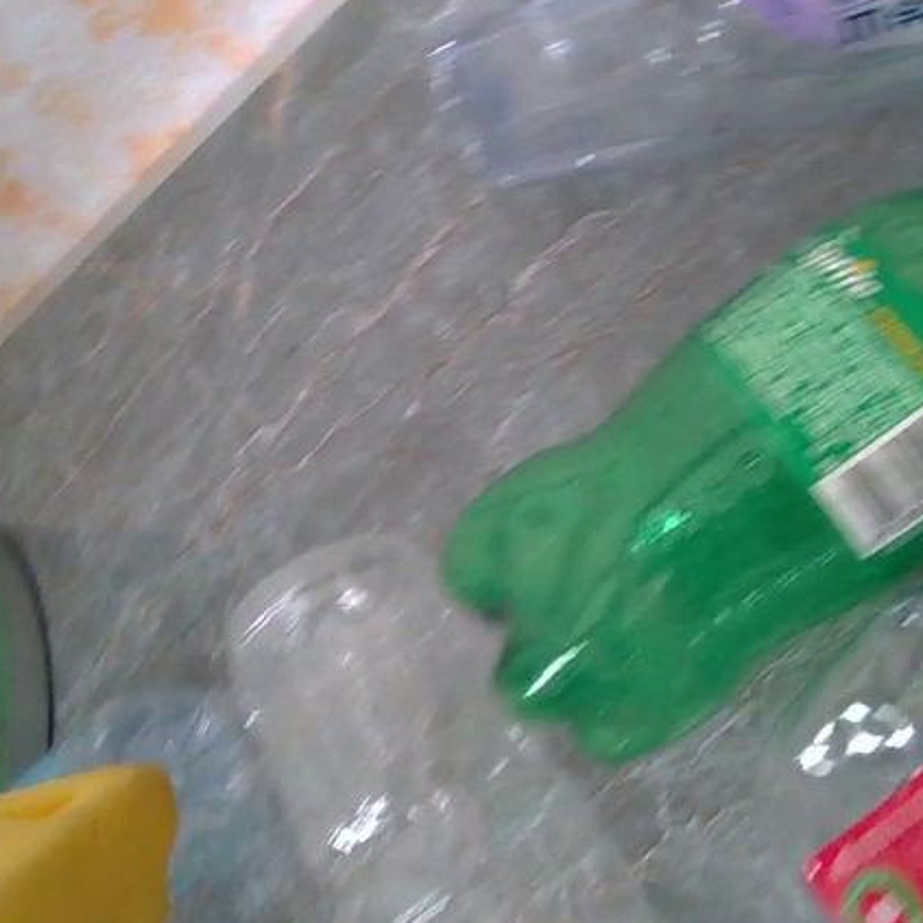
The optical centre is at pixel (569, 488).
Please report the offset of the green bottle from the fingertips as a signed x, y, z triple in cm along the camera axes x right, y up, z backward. (3.6, 3.7, -4.1)
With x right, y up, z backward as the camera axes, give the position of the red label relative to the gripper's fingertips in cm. (4.9, -2.4, -2.9)
